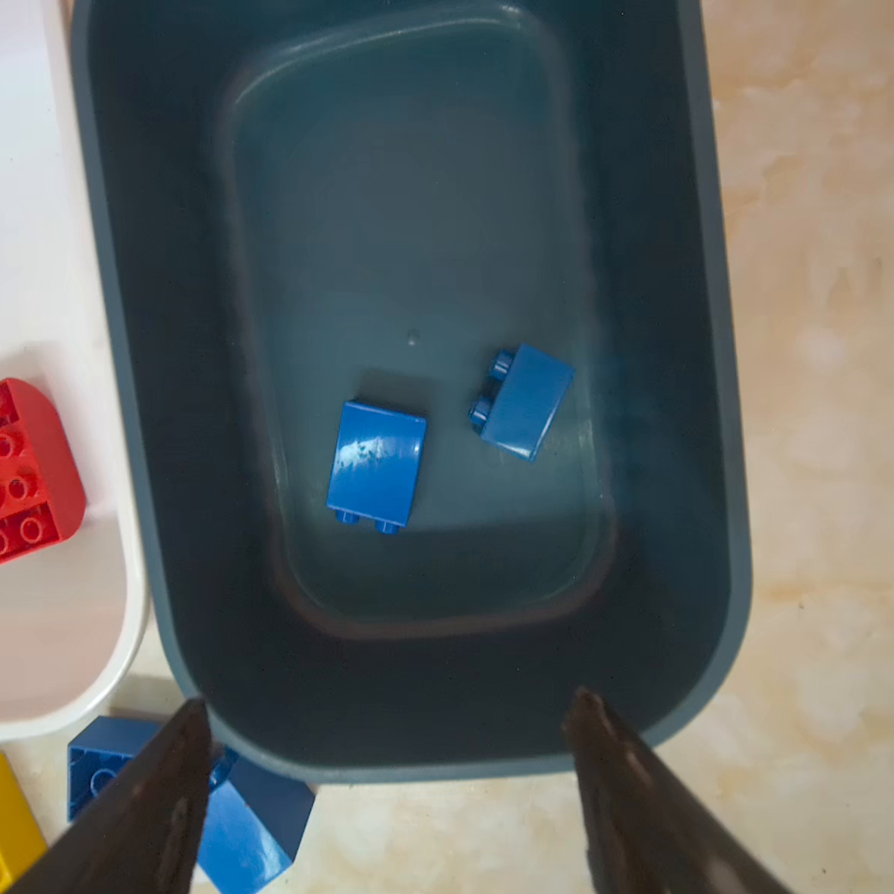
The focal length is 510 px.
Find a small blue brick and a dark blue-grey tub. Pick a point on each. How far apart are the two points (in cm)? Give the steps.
Small blue brick: pixel (512, 415), depth ≈ 16.4 cm
Dark blue-grey tub: pixel (395, 187), depth ≈ 19.5 cm
Difference across the image ≈ 9.0 cm
Depth difference = 19.5 - 16.4 = 3.1 cm
Total distance = √(difference across the image² + depth difference²) = √(9.0² + 3.1²) = 9.5 cm
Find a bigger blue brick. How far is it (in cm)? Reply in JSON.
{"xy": [259, 804], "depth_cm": 19.3}
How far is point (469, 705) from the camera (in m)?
0.164
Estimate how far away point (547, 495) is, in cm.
19.7
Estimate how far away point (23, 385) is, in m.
0.204
